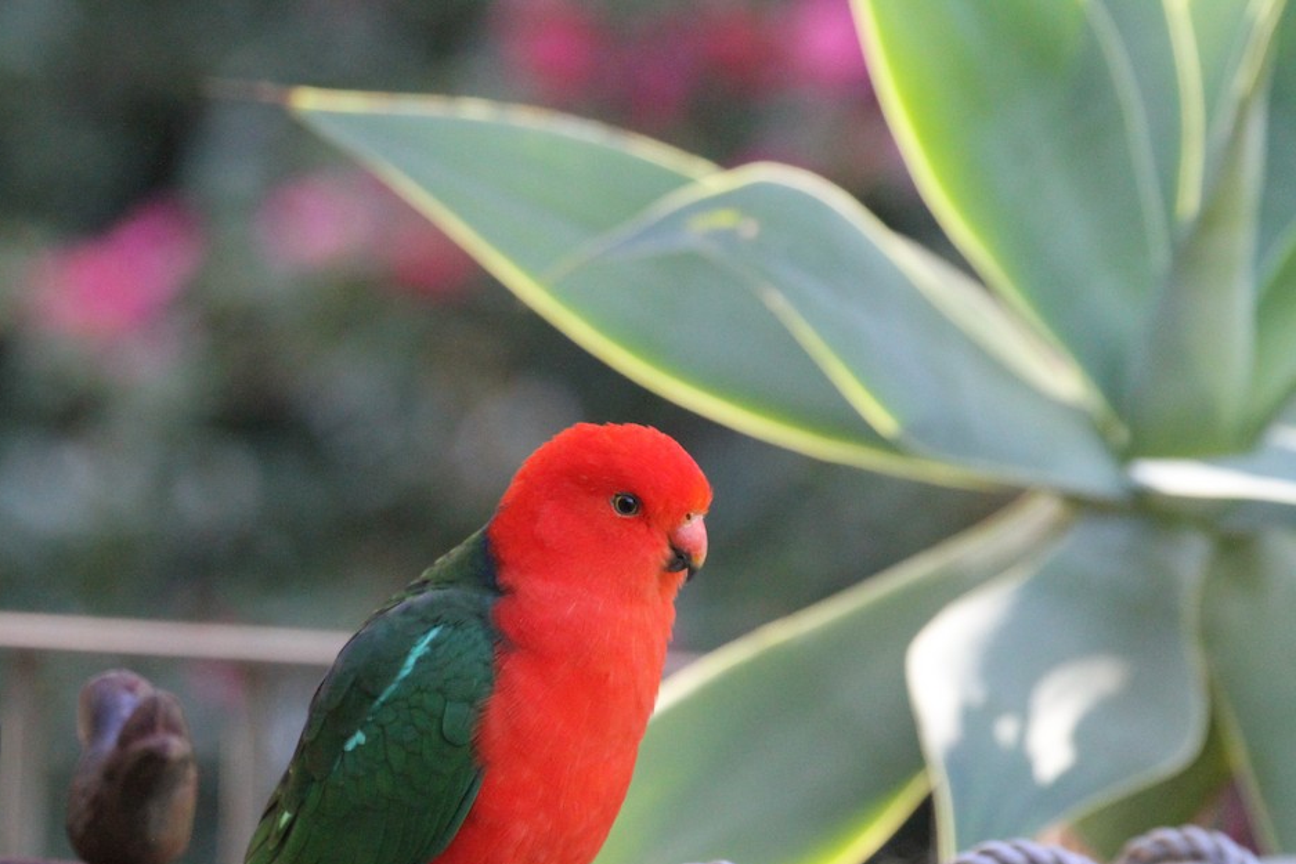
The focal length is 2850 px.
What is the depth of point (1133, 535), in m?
1.702
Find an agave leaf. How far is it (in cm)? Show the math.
Location: (602, 307)
Edge pixels: (303, 89), (950, 476)
Size in pixels = √((950 - 303)² + (476 - 89)²) = 754 px
Real size ≈ 46.0 cm
Depth = focal length · real size / size in pixels = 2850 · 46.0 / 754 = 173.9 cm
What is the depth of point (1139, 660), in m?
1.641
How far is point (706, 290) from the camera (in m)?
1.723
